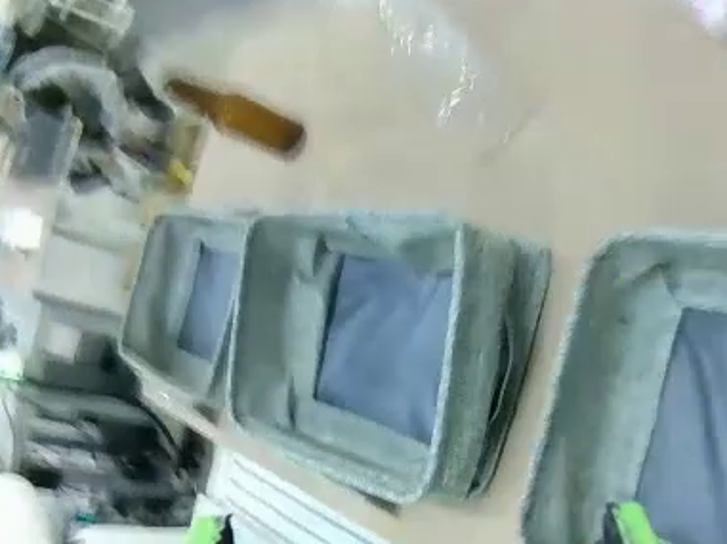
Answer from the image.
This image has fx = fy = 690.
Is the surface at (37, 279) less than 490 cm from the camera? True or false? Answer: True.
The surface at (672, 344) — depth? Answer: Around 44 cm.
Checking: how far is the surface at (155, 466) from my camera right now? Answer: It's roughly 258 cm from the lens.
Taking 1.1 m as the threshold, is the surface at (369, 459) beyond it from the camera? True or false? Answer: False.
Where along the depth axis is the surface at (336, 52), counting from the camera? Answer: Around 87 cm.
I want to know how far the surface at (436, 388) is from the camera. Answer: Roughly 60 cm from the viewpoint.
